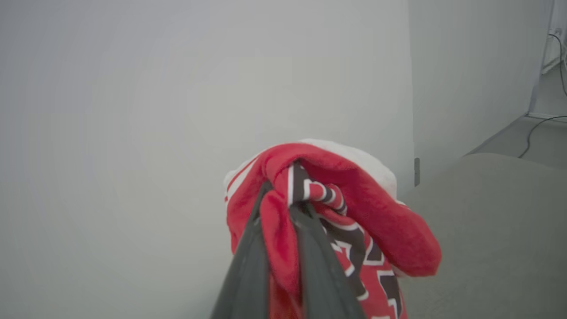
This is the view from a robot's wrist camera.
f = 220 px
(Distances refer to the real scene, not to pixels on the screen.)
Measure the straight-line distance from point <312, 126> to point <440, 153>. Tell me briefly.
Best guess: 23 in.

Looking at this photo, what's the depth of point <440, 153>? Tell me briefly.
It's 32 in away.

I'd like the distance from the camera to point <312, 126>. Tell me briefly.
That's 21 in.

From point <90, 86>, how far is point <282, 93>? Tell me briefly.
The distance is about 14 in.

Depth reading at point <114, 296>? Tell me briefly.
About 18 in from the camera.

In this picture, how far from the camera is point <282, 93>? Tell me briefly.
The camera is 19 in from point <282, 93>.

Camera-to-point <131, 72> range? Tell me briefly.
Roughly 14 in from the viewpoint.

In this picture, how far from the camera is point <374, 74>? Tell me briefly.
I'd say 23 in.

